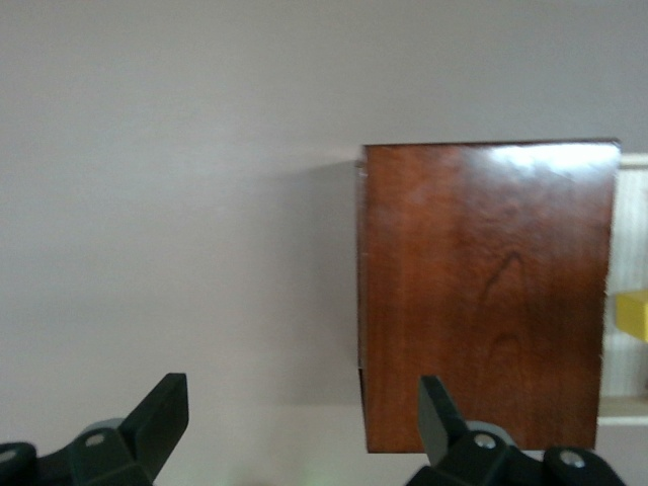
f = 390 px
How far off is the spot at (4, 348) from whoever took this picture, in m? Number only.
0.673
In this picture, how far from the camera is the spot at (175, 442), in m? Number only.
0.137
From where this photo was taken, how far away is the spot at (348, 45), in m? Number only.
0.585
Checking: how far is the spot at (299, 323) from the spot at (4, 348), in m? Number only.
0.514
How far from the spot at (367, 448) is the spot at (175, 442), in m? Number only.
0.369
